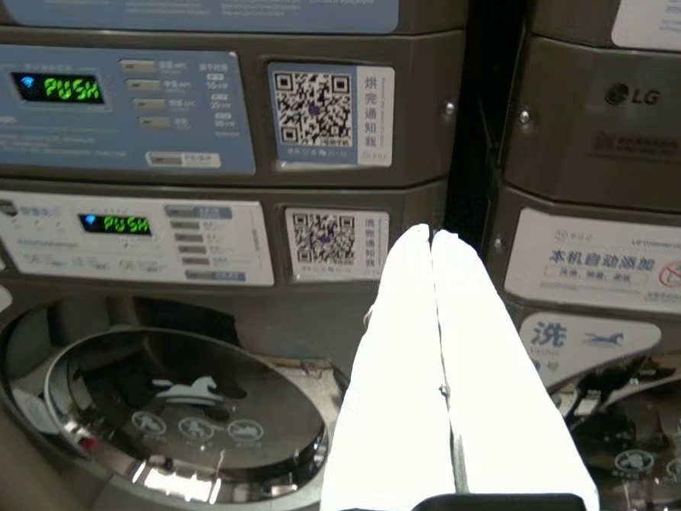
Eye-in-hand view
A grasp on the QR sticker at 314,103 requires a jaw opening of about 6 cm.
